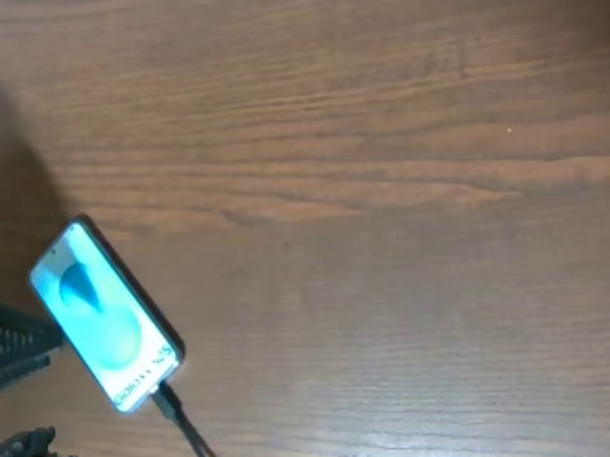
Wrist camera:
### Is the point at (450, 395) nearer than 20 cm to the camera or not?
no

### Camera-to-point at (91, 82) range?
50.5 cm

### Is it more than 70 cm from the camera to the point at (352, 70)?
no

### At what distance from the camera does the point at (268, 316) appear?
42.6 cm

### Estimate depth: the point at (109, 330).
46.0 cm

### Find the depth of the point at (314, 91).
43.6 cm

### What's the depth of the point at (347, 135) in this frame?
42.3 cm

